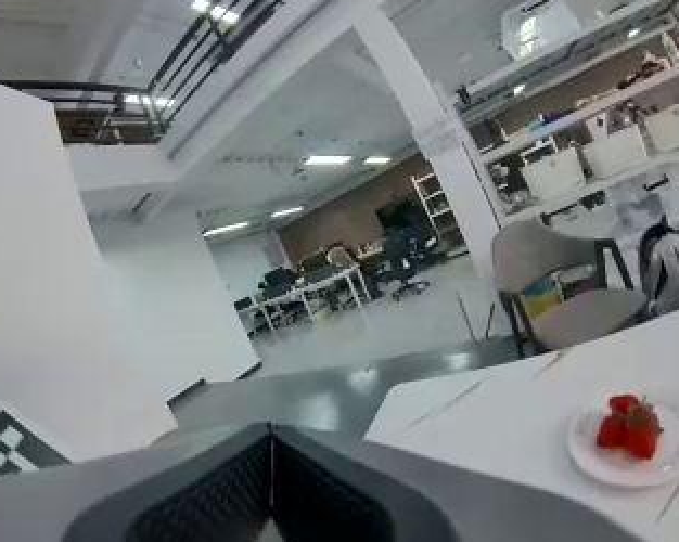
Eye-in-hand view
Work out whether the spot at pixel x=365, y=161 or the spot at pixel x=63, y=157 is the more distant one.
spot at pixel x=365, y=161
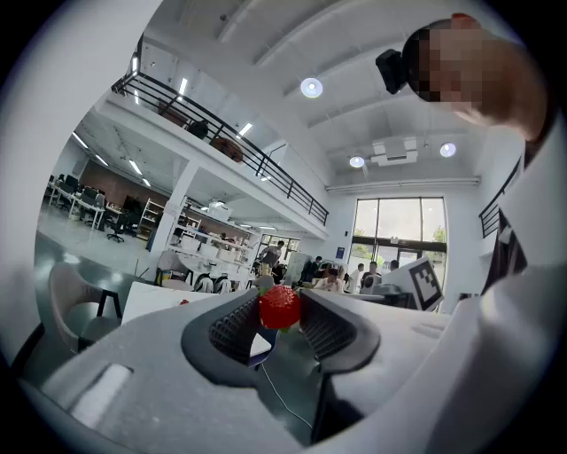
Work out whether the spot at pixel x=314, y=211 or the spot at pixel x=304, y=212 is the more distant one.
spot at pixel x=314, y=211
